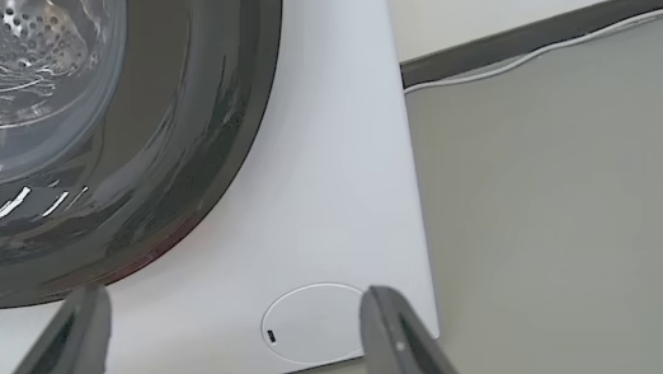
From the look of it, the point at (268, 225) is 0.486 metres from the camera.
Measured point to point, the point at (264, 265) and the point at (268, 225) are 0.038 metres apart.
Along the camera's viewing axis, the point at (399, 180) is 0.485 metres out.
As the crow flies, the point at (258, 176) to the point at (407, 255) is 0.142 metres.
From where the picture was taken, the point at (264, 265) is about 0.504 metres away.
The point at (407, 255) lies at roughly 0.522 metres from the camera.
